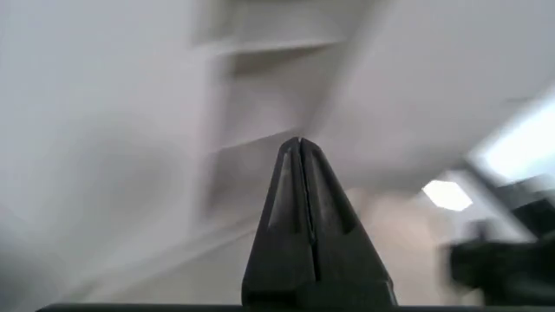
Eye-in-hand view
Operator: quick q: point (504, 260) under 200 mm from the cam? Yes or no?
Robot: no
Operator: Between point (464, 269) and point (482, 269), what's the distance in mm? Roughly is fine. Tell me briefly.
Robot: They're about 16 mm apart.
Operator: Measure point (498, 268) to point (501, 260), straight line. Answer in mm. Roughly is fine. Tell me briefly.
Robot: ~8 mm
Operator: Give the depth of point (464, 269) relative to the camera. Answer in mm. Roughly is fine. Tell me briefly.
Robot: Roughly 287 mm from the viewpoint.
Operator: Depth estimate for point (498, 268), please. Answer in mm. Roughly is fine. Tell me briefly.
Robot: Maybe 267 mm.
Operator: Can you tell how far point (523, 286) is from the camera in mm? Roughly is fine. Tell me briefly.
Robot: Point (523, 286) sits about 252 mm away.
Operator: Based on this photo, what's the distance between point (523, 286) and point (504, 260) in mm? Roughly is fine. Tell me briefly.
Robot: Just about 24 mm.
